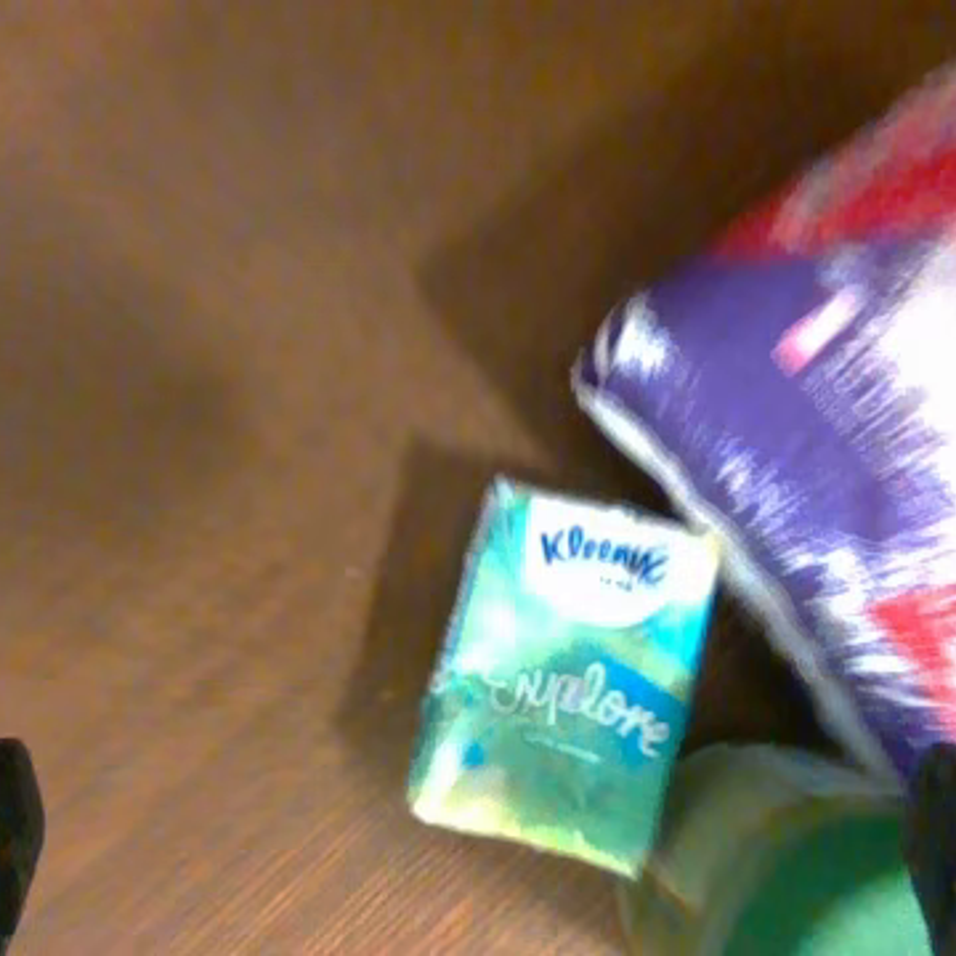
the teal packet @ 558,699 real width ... 2.0 in.
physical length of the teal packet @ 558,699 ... 2.9 in.
